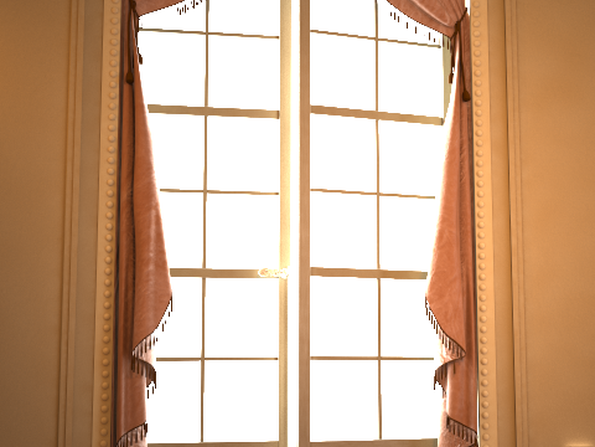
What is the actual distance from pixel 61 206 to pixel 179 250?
523 millimetres

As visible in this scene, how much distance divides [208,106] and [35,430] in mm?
1373

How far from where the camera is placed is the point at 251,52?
4.32 metres

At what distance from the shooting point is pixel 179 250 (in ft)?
13.7

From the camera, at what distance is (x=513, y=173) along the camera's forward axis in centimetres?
406

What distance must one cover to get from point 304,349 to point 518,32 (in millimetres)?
1450

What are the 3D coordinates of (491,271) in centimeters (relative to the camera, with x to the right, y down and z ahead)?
(72, 18, 403)

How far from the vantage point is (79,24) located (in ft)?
12.8

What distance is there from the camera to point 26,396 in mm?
3682

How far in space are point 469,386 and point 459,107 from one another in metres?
1.03

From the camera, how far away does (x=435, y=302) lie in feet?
12.9

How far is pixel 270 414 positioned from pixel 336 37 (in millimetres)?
1464

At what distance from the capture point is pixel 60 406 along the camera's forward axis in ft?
12.2

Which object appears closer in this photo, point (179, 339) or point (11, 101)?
point (11, 101)

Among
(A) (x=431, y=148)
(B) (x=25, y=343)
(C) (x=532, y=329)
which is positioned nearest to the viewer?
(B) (x=25, y=343)

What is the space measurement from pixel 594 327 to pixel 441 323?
0.57m

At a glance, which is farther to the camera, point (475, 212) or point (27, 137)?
point (475, 212)

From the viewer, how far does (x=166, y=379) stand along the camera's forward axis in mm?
4080

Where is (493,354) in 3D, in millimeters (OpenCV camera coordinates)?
(720, 479, 3981)

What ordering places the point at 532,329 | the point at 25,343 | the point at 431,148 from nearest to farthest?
the point at 25,343, the point at 532,329, the point at 431,148

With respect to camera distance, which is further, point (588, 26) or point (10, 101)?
point (588, 26)

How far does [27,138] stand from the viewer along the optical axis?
3.81 meters

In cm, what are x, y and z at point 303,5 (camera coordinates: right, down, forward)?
(2, -83, 424)
